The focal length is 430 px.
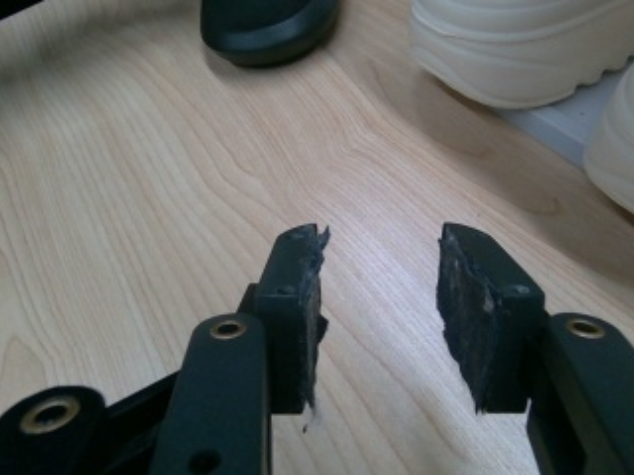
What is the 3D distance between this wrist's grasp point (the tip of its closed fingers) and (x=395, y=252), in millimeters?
69

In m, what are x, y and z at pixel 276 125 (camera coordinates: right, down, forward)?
(-0.022, -0.061, 0.237)

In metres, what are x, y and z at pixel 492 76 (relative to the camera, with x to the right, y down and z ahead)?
(0.073, -0.067, 0.173)

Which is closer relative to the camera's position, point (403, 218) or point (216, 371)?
point (216, 371)

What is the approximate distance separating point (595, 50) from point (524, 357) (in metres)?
0.158

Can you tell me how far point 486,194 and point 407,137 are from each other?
0.051 metres

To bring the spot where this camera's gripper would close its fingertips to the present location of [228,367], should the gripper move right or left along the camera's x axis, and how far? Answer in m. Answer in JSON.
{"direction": "left", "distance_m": 0.029}

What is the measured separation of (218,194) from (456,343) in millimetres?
155

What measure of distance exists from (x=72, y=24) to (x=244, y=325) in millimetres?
381

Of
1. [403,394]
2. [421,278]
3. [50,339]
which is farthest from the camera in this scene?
[50,339]

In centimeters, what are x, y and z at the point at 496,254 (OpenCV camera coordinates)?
(3.6, 0.3, 8.5)

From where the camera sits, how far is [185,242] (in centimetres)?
20.7

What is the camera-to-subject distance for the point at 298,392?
0.255 feet

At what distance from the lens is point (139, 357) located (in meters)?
0.179

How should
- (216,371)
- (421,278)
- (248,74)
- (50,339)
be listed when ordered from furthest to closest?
(248,74) → (50,339) → (421,278) → (216,371)

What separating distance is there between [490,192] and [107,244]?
18.2cm

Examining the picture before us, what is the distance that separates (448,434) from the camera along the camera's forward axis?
0.138 m

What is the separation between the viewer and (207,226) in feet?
0.686

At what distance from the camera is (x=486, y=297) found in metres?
0.076

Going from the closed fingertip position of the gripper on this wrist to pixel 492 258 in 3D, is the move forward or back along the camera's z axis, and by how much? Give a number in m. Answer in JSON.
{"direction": "back", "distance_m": 0.028}

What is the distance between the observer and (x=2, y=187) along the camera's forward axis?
0.259m

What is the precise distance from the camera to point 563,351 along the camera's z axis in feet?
0.205

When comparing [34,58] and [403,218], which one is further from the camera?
[34,58]

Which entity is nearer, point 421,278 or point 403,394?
point 403,394

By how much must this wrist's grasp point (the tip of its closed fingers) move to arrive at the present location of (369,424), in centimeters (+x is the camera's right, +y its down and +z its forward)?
(0.2, 5.7, 3.4)

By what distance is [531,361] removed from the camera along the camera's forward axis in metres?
0.073

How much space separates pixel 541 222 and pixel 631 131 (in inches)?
2.07
